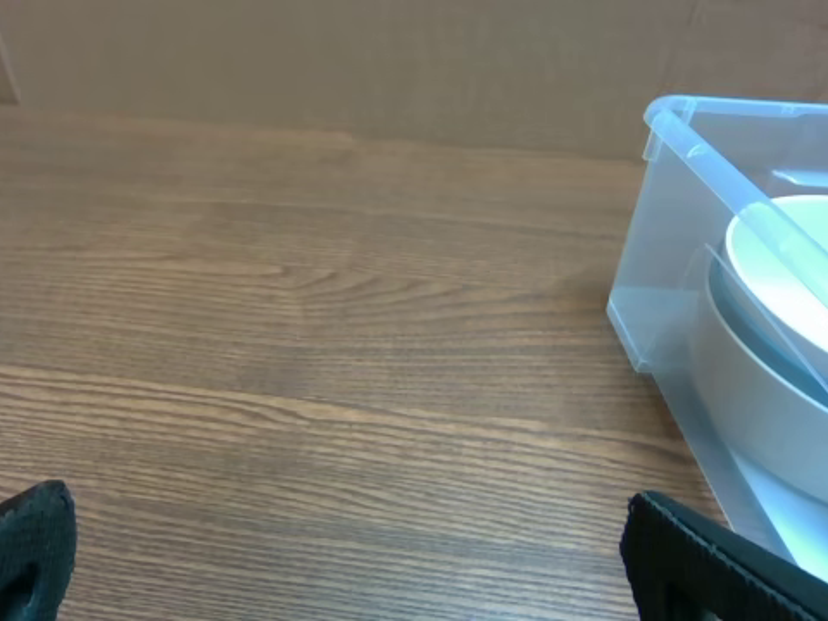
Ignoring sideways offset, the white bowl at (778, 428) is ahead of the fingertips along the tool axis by 12.9 centimeters.
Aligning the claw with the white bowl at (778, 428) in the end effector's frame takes 19.0 centimeters to the right and 8.3 centimeters down.
